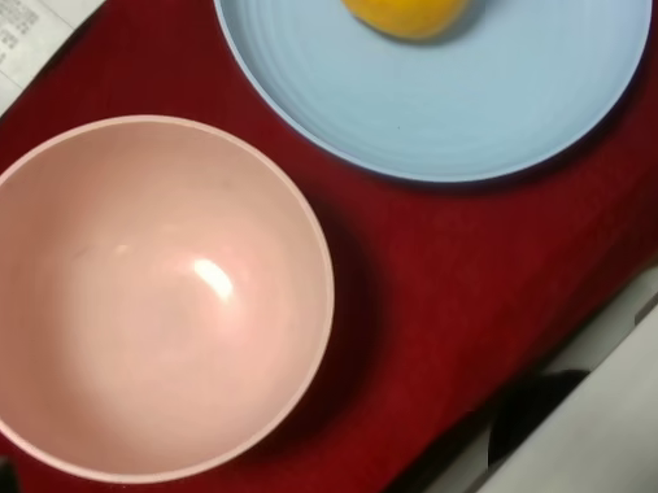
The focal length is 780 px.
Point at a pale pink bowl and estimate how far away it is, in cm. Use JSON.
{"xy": [142, 282], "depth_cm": 37.3}
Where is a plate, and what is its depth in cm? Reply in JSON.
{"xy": [484, 100], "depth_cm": 40.8}
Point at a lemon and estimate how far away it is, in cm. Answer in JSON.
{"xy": [410, 21], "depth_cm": 38.9}
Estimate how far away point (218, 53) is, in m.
0.41
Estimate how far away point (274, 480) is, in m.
0.37
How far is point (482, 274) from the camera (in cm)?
39.5
